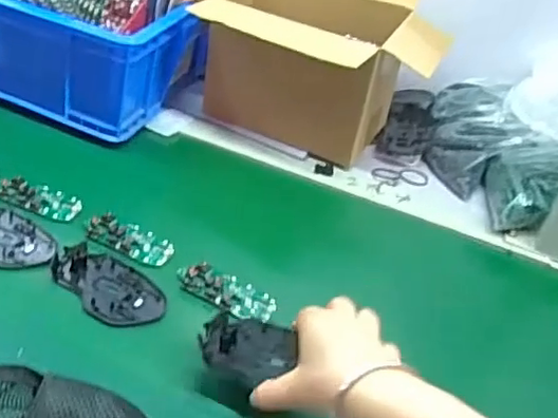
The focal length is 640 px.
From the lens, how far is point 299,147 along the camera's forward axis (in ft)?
2.882

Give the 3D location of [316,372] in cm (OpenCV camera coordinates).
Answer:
(2.1, 10.7, 42.9)

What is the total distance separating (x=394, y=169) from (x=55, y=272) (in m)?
0.494

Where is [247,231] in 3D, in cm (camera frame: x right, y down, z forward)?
(-4.8, 3.1, 87.5)

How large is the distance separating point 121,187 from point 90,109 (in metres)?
0.114

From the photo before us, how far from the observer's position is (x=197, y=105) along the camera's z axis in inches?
36.16

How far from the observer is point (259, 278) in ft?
2.924

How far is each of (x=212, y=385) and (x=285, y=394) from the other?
8.9cm

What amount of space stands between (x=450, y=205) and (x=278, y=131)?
0.775 ft

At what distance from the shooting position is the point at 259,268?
2.918 ft

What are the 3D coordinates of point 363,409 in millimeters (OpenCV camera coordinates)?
(45, 117, 387)

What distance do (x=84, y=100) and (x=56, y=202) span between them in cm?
15.9

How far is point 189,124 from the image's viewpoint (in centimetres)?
86.9

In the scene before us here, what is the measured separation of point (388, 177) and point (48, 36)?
46.4 cm

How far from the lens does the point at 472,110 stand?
36.97 inches

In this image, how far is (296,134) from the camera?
34.37 inches

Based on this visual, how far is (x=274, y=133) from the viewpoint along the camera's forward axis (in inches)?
35.07

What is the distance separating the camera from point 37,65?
753 millimetres
